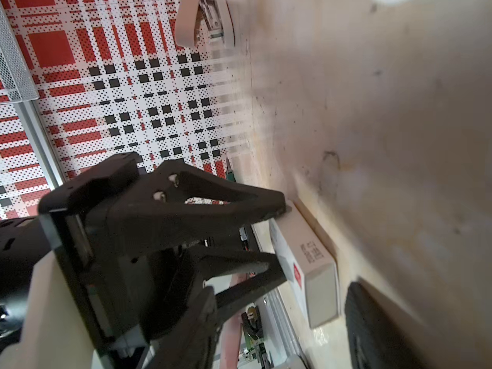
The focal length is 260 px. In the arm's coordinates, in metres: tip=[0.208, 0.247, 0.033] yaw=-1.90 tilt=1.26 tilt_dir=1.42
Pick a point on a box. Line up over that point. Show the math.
Box: pixel (307, 262)
Spot straight below the gripper: (277, 303)
Offset right in the picture ≈ -0.011 m (as if seen from straight overhead; perspective puts the point's pixel right of the landing spot)
Offset up in the picture ≈ 0.001 m
Picture right, in the arm's axes = (cos(yaw), sin(yaw)) = (cos(-1.90), sin(-1.90)) = (-0.323, -0.946)
Picture up, in the arm's axes = (-sin(yaw), cos(yaw)) = (0.946, -0.323)
Move = offset right × picture right + offset up × picture up = -0.011 × (-0.323, -0.946) + 0.001 × (0.946, -0.323) = (0.004, 0.010) m
Goal = tip + move = (0.208, 0.247) + (0.004, 0.010) = (0.212, 0.257) m
Distance to move = √(0.004² + 0.010²) = 0.011 m
Lined up already (within 0.02 m)? 0.011 < 0.02, so yes
